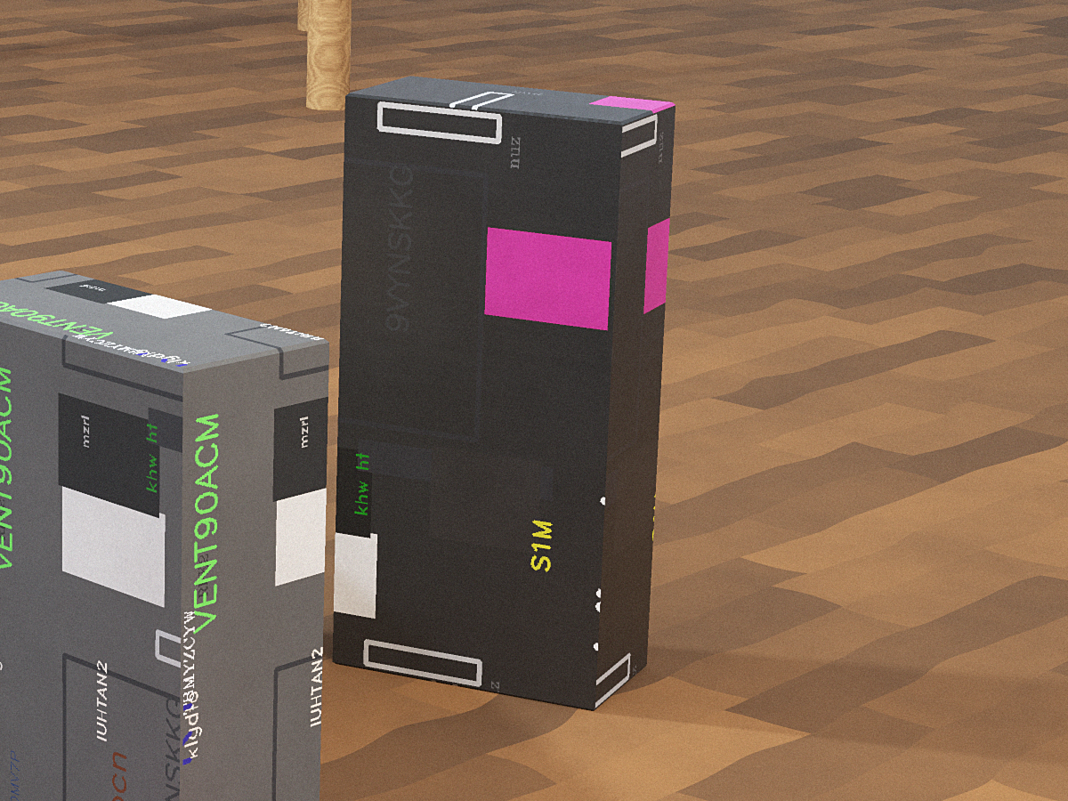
### Which of the surface at x=336, y=633 or the surface at x=50, y=351 is the shorter distance from the camera?
the surface at x=50, y=351

### Using depth, how far is the box at x=500, y=385 from the surface at x=336, y=633?
~9.7 centimetres

### What's the depth to the box at x=500, y=385?
~83.3 centimetres

